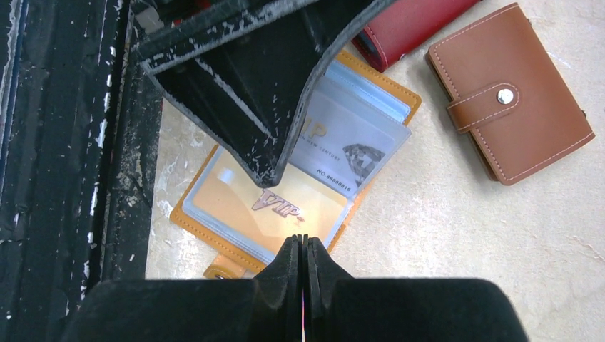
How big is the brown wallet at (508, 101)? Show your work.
True span ~ 10.3 cm
Edges: (464, 27), (546, 165)
Span in the image = sqrt((546 - 464)**2 + (165 - 27)**2) = 161 px
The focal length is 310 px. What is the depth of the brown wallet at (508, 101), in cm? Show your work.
Depth = focal length * true span / span in the image = 310 * 10.3 / 161 = 19.8 cm
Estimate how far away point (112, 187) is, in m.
0.223
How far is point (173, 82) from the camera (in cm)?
11.4
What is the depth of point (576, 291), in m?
0.215
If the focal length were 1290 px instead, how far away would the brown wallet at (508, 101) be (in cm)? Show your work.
Depth = focal length * true span / span in the image = 1290 * 10.3 / 161 = 82.5 cm
